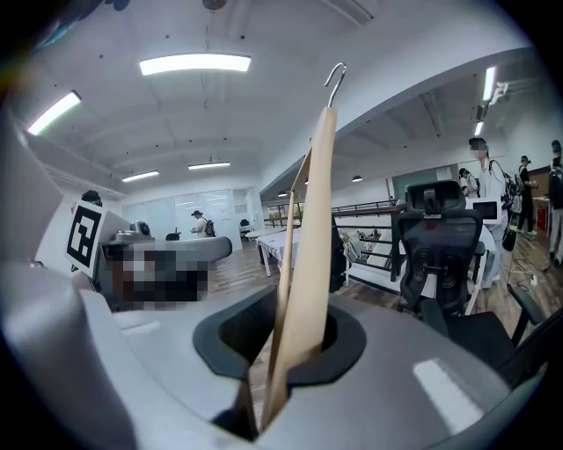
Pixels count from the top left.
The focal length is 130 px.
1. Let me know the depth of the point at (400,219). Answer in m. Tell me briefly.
Depth: 0.67 metres.
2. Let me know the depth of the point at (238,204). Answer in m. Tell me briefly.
Depth: 5.25 metres.
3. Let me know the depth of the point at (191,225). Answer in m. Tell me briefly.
Depth: 4.06 metres.
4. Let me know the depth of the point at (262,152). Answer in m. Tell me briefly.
Depth: 4.33 metres.
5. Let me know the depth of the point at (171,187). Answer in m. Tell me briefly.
Depth: 3.78 metres.
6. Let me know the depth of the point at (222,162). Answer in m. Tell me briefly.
Depth: 3.40 metres.
